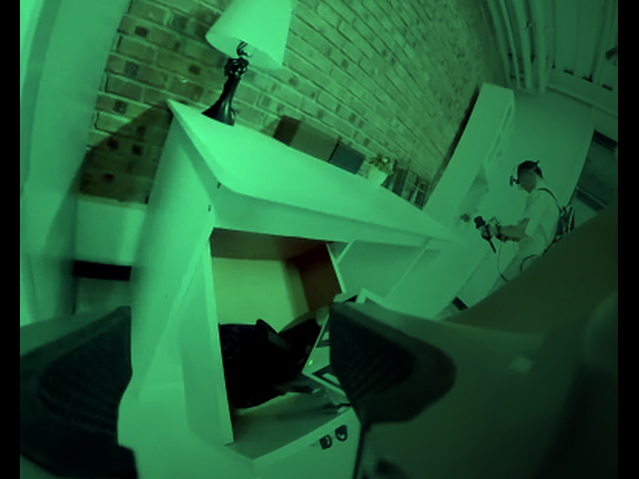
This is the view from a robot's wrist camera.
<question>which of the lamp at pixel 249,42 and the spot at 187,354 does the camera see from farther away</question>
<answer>the lamp at pixel 249,42</answer>
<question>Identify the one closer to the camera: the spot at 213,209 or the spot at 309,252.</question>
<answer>the spot at 213,209</answer>
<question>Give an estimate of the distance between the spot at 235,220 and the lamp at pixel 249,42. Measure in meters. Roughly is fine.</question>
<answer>0.42 m</answer>
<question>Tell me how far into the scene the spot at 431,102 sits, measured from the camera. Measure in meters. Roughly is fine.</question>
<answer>1.40 m</answer>
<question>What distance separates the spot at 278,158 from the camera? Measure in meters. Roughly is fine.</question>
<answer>0.43 m</answer>
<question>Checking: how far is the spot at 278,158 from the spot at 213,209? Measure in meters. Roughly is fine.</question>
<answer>0.23 m</answer>
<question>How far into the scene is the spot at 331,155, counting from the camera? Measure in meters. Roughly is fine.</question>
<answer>0.90 m</answer>
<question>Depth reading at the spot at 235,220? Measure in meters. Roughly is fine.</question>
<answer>0.28 m</answer>
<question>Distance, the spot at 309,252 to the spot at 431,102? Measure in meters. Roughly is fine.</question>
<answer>1.47 m</answer>
